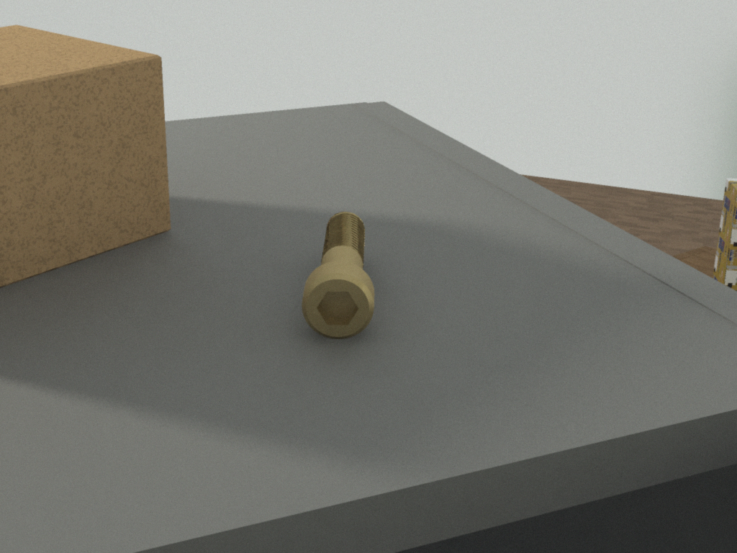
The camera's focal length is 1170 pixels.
distance camera to the bolt at pixel (340, 282) ... 11.6 in
viewer distance to the spot at pixel (285, 253) ... 14.1 in
the spot at pixel (88, 83) distance from lens ... 13.2 in
depth to the spot at pixel (268, 215) ... 15.4 in
